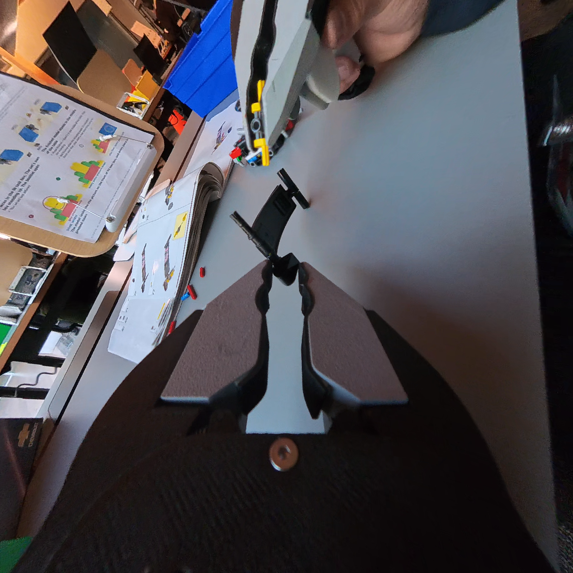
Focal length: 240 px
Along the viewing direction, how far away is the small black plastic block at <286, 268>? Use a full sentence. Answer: Along the camera's viewing axis, the small black plastic block at <286, 268> is 137 mm out.
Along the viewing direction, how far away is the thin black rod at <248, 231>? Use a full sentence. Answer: Along the camera's viewing axis, the thin black rod at <248, 231> is 141 mm out.
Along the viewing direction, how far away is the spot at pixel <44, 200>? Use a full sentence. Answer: Along the camera's viewing axis, the spot at pixel <44, 200> is 426 mm out.
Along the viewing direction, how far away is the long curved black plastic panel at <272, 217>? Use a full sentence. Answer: Along the camera's viewing axis, the long curved black plastic panel at <272, 217> is 162 mm out.
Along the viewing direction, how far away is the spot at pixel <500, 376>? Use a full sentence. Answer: Along the camera's viewing axis, the spot at pixel <500, 376> is 102 mm out.
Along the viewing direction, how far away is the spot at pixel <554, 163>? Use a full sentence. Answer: Along the camera's viewing axis, the spot at pixel <554, 163> is 123 mm out.
